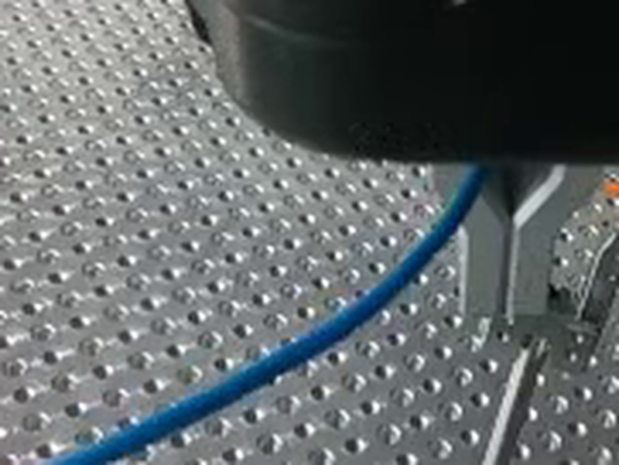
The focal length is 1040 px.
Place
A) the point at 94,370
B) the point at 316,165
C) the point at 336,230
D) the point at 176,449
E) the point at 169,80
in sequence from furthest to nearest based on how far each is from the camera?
1. the point at 169,80
2. the point at 316,165
3. the point at 336,230
4. the point at 94,370
5. the point at 176,449

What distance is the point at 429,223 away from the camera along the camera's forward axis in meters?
0.49

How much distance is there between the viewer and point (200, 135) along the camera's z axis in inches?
21.05

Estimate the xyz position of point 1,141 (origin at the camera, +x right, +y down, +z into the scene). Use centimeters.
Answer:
(-14.5, -4.3, 51.4)

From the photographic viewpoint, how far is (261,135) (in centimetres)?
54.1

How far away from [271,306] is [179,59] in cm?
20.1

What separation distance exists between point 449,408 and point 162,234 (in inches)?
6.02

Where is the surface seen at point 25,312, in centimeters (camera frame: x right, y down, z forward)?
(-11.2, 3.2, 43.2)

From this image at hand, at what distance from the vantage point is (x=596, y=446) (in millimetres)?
395

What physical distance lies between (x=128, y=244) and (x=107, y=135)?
84mm

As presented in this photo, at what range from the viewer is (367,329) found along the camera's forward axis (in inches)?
17.10

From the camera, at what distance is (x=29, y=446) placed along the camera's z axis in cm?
37.7

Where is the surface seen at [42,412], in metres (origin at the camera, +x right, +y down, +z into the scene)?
(-0.095, 0.065, 0.389)

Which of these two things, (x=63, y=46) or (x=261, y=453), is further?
(x=63, y=46)

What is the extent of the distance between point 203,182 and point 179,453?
0.16m

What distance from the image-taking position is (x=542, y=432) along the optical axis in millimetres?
399

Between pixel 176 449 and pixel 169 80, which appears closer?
pixel 176 449

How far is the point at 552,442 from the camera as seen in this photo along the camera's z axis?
1.307 feet

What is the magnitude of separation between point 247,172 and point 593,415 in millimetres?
205

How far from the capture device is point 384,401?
1.328 ft

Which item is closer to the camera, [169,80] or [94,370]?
[94,370]

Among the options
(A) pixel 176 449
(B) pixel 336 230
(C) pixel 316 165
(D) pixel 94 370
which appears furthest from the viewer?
(C) pixel 316 165

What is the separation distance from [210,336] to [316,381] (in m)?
0.05
